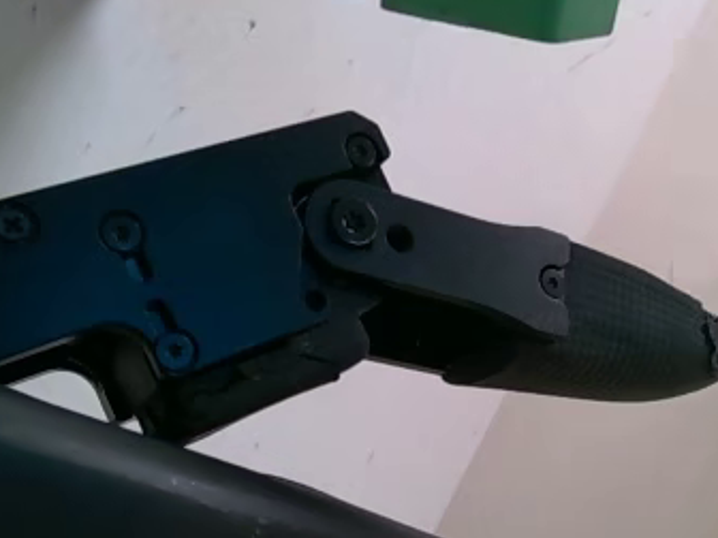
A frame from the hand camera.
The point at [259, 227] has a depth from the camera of 0.09 meters.
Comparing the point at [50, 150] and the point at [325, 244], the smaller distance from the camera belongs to the point at [325, 244].
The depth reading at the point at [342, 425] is 0.50 meters.
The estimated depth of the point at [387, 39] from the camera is 0.40 meters.
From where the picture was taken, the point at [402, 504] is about 0.63 meters away.
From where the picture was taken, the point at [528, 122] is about 0.60 meters away.
